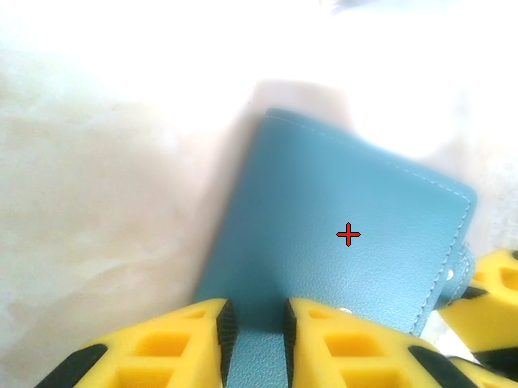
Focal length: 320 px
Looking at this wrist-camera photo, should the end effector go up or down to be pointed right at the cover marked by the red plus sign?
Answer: Should be up.
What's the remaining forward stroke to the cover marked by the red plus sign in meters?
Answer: I'd say 0.010 metres.
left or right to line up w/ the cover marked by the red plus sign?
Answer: Right, judging by the image.
